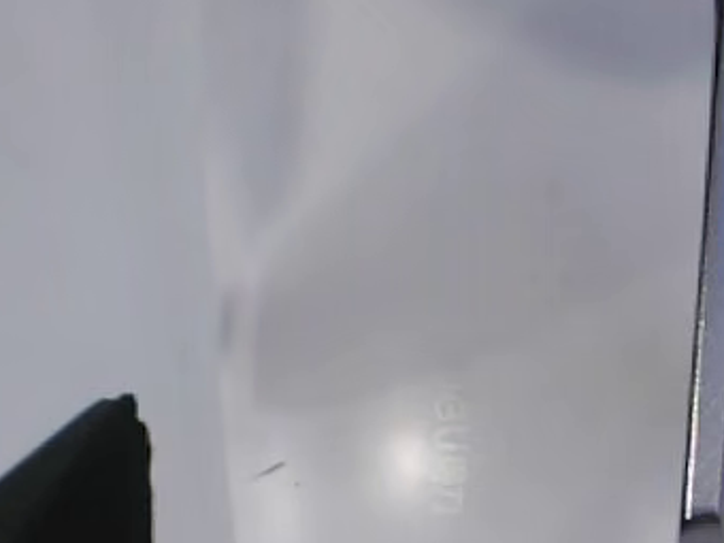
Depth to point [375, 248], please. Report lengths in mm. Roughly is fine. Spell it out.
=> One hundred thirty-six millimetres
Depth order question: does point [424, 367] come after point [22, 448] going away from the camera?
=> No
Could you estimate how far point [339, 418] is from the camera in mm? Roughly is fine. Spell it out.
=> One hundred forty-four millimetres
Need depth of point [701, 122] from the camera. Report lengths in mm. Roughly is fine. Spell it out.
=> One hundred twenty-seven millimetres
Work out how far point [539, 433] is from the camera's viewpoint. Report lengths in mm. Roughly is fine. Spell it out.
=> One hundred forty-one millimetres
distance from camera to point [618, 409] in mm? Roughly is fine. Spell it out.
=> One hundred thirty-nine millimetres
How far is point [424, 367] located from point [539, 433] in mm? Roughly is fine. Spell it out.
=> Eighteen millimetres
